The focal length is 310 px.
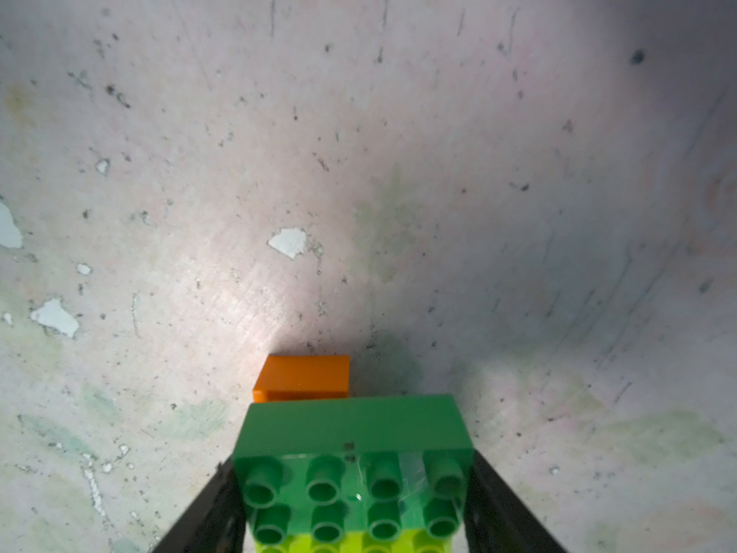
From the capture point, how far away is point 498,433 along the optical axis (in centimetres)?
13.5

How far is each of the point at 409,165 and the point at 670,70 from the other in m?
0.07

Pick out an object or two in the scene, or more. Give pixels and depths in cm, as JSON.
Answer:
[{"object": "green brick", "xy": [349, 431], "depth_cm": 8.3}]

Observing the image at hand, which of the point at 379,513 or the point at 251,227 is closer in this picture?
the point at 379,513

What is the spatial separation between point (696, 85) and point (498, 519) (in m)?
0.12

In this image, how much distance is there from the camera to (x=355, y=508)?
0.08 m

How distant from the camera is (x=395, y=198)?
10.1 centimetres

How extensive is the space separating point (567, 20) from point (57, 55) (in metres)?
0.14

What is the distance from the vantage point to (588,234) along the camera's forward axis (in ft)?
0.35

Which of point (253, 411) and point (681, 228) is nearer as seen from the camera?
point (253, 411)

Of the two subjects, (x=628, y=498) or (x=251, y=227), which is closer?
(x=251, y=227)

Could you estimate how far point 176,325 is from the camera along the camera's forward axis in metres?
0.11

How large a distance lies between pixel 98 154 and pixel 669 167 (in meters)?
0.18

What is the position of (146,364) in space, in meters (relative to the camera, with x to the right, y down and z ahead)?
(-0.090, 0.033, 0.118)

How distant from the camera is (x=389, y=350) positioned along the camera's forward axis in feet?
0.39

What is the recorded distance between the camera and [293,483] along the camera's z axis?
7.9 centimetres

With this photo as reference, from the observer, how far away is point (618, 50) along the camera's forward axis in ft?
0.30

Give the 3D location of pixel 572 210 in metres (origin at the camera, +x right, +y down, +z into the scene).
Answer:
(0.064, -0.020, 0.105)
